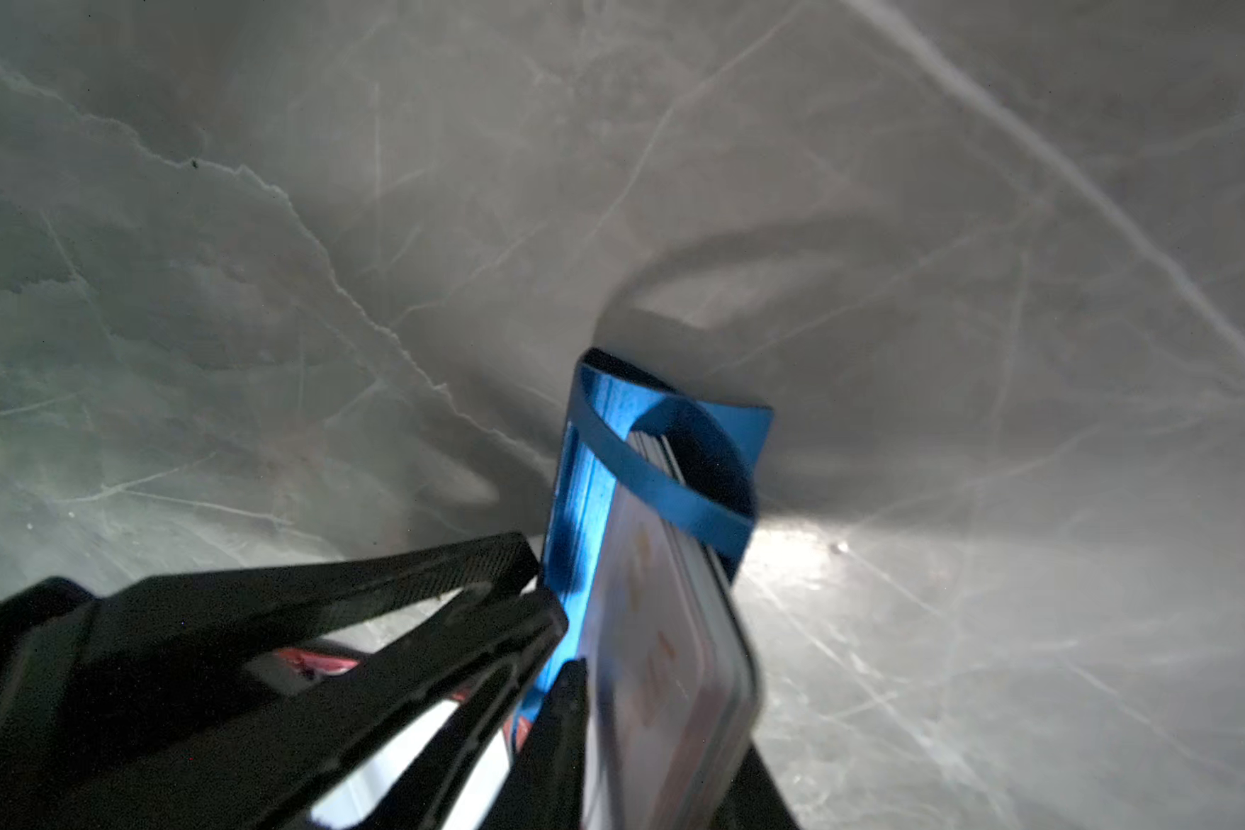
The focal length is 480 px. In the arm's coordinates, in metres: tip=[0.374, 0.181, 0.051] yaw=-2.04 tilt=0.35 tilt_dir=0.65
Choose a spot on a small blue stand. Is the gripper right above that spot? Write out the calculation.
Small blue stand: pixel (577, 500)
Spot straight below the gripper: (669, 570)
Offset right in the picture ≈ -0.019 m
Offset up in the picture ≈ 0.024 m
Picture right, in the arm's axes = (cos(yaw), sin(yaw)) = (cos(-2.04), sin(-2.04)) = (-0.452, -0.892)
Picture up, in the arm's axes = (-sin(yaw), cos(yaw)) = (0.892, -0.452)
Move = offset right × picture right + offset up × picture up = -0.019 × (-0.452, -0.892) + 0.024 × (0.892, -0.452) = (0.030, 0.006) m
New position = tip + move = (0.374, 0.181) + (0.030, 0.006) = (0.404, 0.187) m
Distance to move = √(0.030² + 0.006²) = 0.031 m
Lined up (within 0.02 m)? 0.031 ≥ 0.02, so no
